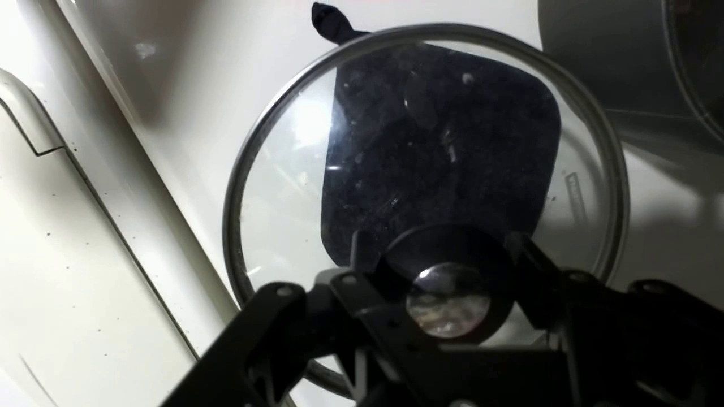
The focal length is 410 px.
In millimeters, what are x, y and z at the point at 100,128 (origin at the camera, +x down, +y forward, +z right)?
(-49, 259, -165)

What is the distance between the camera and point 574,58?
0.239 m

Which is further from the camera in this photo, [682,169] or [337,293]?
[682,169]

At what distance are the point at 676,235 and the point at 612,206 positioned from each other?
197 millimetres

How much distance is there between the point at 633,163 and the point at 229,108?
0.940ft

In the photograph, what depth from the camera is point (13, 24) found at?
9.30 inches

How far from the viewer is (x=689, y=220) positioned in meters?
0.320

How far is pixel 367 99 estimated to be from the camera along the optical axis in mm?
174

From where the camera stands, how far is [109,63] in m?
0.251

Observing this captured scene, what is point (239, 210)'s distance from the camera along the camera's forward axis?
0.191 meters

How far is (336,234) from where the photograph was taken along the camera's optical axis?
7.39 inches

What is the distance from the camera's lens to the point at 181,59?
0.254 m

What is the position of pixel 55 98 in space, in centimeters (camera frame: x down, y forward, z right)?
(-6.5, 25.1, -18.6)

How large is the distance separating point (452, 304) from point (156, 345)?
253 millimetres

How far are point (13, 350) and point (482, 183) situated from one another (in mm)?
333

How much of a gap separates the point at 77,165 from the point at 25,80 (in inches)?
2.16

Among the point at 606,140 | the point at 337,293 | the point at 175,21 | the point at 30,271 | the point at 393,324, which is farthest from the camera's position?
the point at 30,271

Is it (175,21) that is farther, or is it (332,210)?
(175,21)

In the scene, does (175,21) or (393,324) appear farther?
(175,21)

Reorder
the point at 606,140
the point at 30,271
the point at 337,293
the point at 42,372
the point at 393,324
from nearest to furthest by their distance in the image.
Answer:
the point at 393,324 < the point at 337,293 < the point at 606,140 < the point at 30,271 < the point at 42,372

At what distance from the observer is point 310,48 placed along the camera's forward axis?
25.7 cm

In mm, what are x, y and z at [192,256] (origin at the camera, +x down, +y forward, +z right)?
(36, 292, -121)

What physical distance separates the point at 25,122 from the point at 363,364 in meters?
0.260
